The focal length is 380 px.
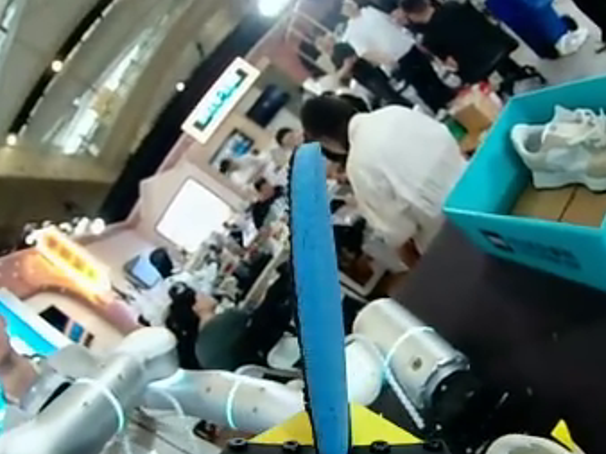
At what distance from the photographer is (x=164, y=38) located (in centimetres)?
587.1

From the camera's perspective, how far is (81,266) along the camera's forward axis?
4556 millimetres

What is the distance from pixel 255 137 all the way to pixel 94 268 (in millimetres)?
3494

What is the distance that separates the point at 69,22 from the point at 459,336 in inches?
246.67

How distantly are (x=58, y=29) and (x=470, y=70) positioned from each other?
5472 millimetres

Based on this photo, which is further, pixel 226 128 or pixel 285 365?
pixel 226 128

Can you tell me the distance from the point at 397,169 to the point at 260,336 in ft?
2.695

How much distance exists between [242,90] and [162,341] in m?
6.419

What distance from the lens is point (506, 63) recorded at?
2.484 m

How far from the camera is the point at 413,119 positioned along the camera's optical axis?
46.65 inches

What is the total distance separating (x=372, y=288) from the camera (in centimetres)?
254.1

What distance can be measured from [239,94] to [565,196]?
257.49 inches

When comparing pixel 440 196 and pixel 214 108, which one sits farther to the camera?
pixel 214 108

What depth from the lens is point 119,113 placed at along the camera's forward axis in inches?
248.40

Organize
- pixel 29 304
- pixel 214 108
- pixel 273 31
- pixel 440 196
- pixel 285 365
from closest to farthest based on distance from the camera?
pixel 440 196
pixel 285 365
pixel 29 304
pixel 273 31
pixel 214 108

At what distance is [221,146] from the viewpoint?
662.8 centimetres

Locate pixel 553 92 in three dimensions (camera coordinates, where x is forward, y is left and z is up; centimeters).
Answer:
(53.4, -43.3, 25.3)

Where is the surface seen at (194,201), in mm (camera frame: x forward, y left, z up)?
(6669, 1969, 477)

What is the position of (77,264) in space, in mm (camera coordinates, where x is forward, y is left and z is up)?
(4552, 3129, -438)

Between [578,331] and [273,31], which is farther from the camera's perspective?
[273,31]

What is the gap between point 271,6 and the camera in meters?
5.774

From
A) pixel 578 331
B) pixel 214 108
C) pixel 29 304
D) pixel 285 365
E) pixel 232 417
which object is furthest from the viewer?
pixel 214 108

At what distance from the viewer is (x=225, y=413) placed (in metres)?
0.566
